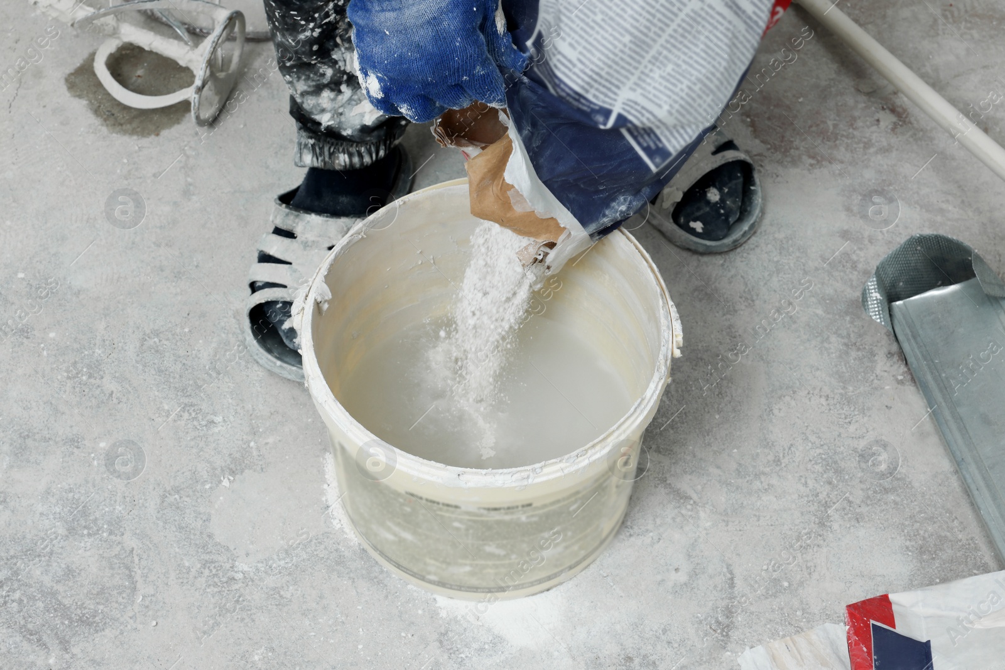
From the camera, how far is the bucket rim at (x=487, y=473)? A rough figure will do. 107 cm
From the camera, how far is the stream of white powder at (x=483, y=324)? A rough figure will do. 133 cm
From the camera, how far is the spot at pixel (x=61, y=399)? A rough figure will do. 138 cm
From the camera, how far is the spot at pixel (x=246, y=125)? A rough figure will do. 159 cm
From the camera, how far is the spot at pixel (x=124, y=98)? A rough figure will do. 158 cm
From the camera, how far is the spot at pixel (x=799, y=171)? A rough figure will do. 157 cm
